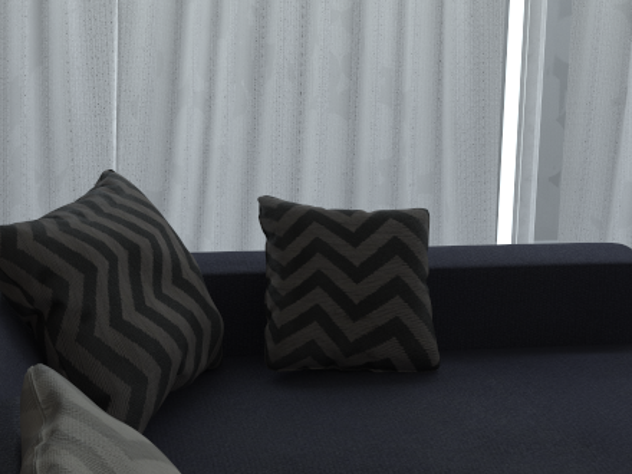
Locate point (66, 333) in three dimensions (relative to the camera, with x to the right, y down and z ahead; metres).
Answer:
(-0.47, 0.18, 2.47)

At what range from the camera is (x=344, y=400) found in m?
2.78

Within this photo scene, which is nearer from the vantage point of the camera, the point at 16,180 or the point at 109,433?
the point at 109,433

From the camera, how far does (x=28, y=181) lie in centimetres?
352

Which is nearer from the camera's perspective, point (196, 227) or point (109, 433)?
point (109, 433)

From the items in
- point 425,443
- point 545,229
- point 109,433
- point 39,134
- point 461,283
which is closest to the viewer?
point 109,433

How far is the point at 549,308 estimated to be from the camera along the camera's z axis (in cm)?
319

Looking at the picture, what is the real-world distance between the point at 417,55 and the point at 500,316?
2.83ft

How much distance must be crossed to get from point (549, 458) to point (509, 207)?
1443 mm

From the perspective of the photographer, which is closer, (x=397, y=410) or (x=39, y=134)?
(x=397, y=410)

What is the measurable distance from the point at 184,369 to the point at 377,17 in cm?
134

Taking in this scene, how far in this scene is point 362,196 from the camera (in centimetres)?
371

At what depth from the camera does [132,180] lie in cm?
357

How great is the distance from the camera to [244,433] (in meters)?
2.61

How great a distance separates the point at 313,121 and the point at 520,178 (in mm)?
681

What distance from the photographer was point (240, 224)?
11.9ft

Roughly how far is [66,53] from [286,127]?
0.65 meters

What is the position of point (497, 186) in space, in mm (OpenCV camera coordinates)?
(550, -156, 3897)

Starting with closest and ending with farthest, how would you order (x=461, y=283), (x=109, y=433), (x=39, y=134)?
(x=109, y=433), (x=461, y=283), (x=39, y=134)

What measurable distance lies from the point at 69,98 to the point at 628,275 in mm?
1542

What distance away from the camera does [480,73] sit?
366 cm

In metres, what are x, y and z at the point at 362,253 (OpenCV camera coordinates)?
(0.11, 0.03, 2.95)

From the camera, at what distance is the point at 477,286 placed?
314 centimetres
